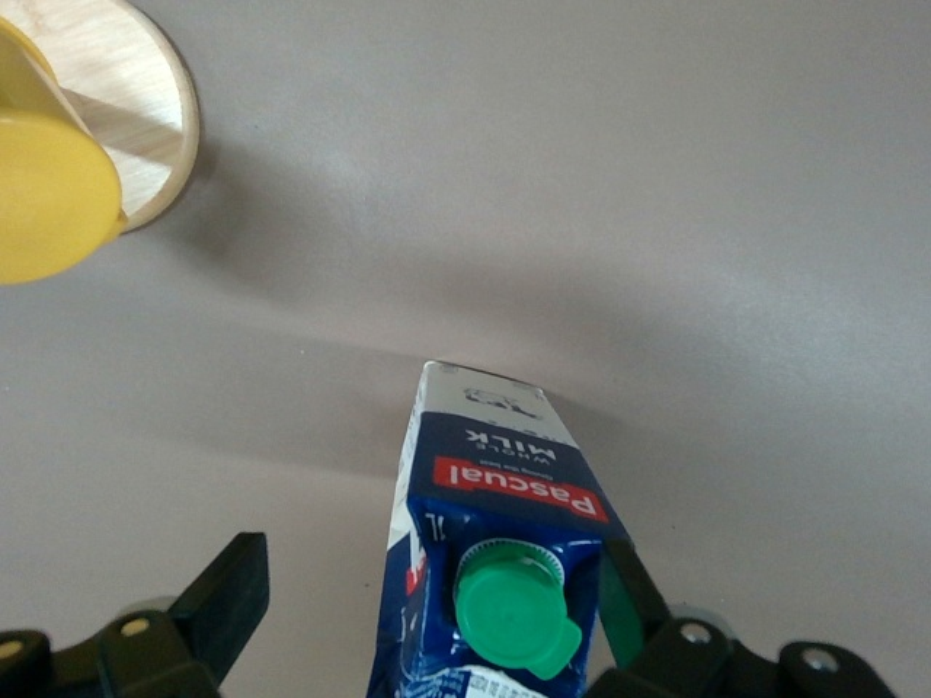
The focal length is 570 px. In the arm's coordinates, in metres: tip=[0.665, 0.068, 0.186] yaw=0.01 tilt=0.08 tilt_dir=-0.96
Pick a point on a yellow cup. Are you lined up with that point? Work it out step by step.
Yellow cup: at (60, 181)
Spot straight below the gripper: (434, 568)
Gap right in the image ≈ -0.121 m
Gap up in the image ≈ 0.117 m
Image right, in the arm's axes = (cos(yaw), sin(yaw)) = (cos(0.01), sin(0.01)) = (1.000, 0.010)
Image up, in the arm's axes = (-sin(yaw), cos(yaw)) = (-0.010, 1.000)
Move = gap right · image right + gap up · image up = -0.121 · (1.000, 0.010) + 0.117 · (-0.010, 1.000) = (-0.122, 0.116) m
Goal = tip + move = (0.665, 0.068) + (-0.122, 0.116) = (0.543, 0.184) m
Length of the move = √((-0.122)² + 0.116²) = 0.168 m
Lined up (within 0.02 m)? 0.168 ≥ 0.02, so no
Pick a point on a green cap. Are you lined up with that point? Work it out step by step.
Green cap: at (512, 618)
Spot straight below the gripper: (434, 568)
Gap right in the image ≈ 0.022 m
Gap up in the image ≈ -0.009 m
Image right, in the arm's axes = (cos(yaw), sin(yaw)) = (cos(0.01), sin(0.01)) = (1.000, 0.010)
Image up, in the arm's axes = (-sin(yaw), cos(yaw)) = (-0.010, 1.000)
Move = gap right · image right + gap up · image up = 0.022 · (1.000, 0.010) + (-0.009) · (-0.010, 1.000) = (0.022, -0.009) m
Goal = tip + move = (0.665, 0.068) + (0.022, -0.009) = (0.687, 0.059) m
Length of the move = √(0.022² + (-0.009)²) = 0.024 m
Lined up (within 0.02 m)? 0.024 ≥ 0.02, so no
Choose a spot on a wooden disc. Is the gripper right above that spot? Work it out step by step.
Wooden disc: at (124, 79)
Spot straight below the gripper: (434, 568)
Gap right in the image ≈ -0.165 m
Gap up in the image ≈ 0.190 m
Image right, in the arm's axes = (cos(yaw), sin(yaw)) = (cos(0.01), sin(0.01)) = (1.000, 0.010)
Image up, in the arm's axes = (-sin(yaw), cos(yaw)) = (-0.010, 1.000)
Move = gap right · image right + gap up · image up = -0.165 · (1.000, 0.010) + 0.190 · (-0.010, 1.000) = (-0.167, 0.188) m
Goal = tip + move = (0.665, 0.068) + (-0.167, 0.188) = (0.498, 0.256) m
Length of the move = √((-0.167)² + 0.188²) = 0.251 m
Lined up (within 0.02 m)? 0.251 ≥ 0.02, so no
